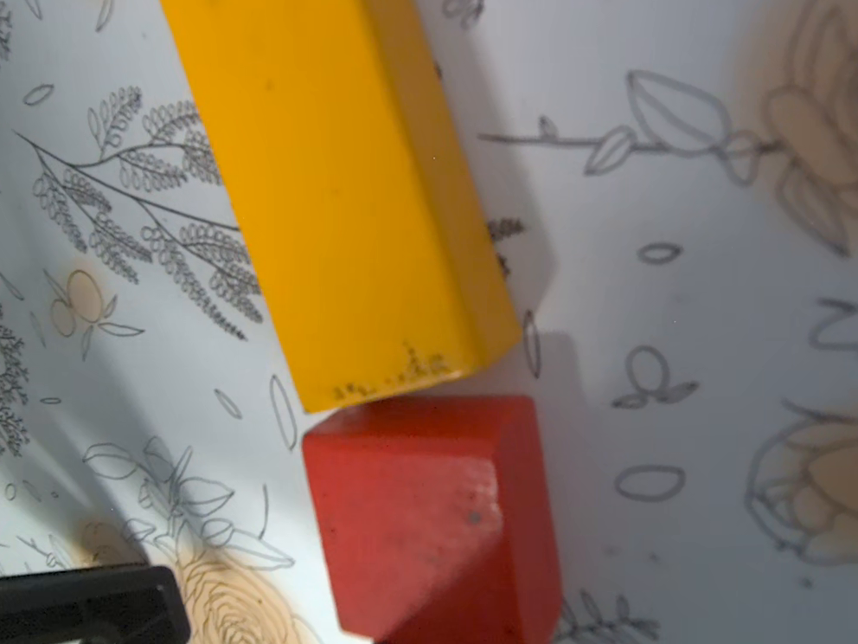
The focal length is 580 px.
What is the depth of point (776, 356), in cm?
6.6
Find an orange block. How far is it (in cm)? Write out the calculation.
Pixel: (328, 119)
Opposite edges: (214, 152), (436, 76)
Apparent span = √((436 − 214)² + (152 − 76)²) = 235 px
Real span ≈ 3.1 cm
Depth = focal length × real span / apparent span = 580 × 3.1 / 235 = 7.7 cm
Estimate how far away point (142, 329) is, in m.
0.121
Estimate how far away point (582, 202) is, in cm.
7.3
